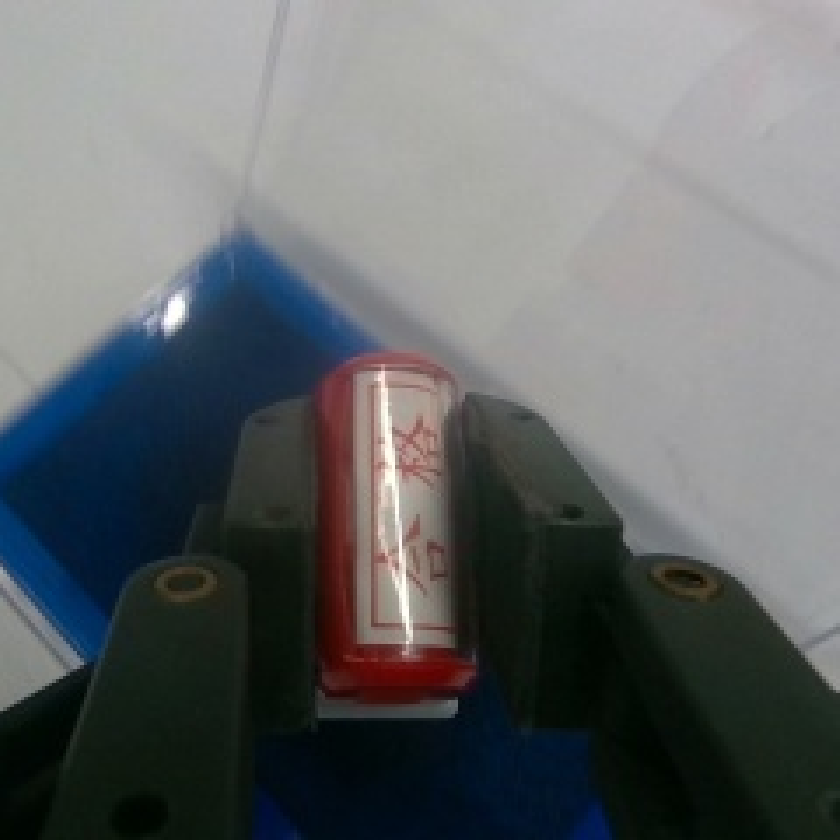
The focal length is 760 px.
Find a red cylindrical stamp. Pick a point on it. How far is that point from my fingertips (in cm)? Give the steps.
Where the fingertips would meet: at (381, 463), depth ≈ 11.2 cm
Red cylindrical stamp: at (390, 575), depth ≈ 9.0 cm
Forward = object depth - fingertip depth = 9.0 - 11.2 = -2.2 cm
Right of the fingertips ≈ -0.1 cm
Down from the fingertips ≈ 1.2 cm
Straight-line distance = √(forward² + right² + down²) = √((-2.2)² + (-0.1)² + 1.2²) = 2.5 cm
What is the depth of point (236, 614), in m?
0.067
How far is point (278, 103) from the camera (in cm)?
20.3
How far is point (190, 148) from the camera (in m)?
0.197
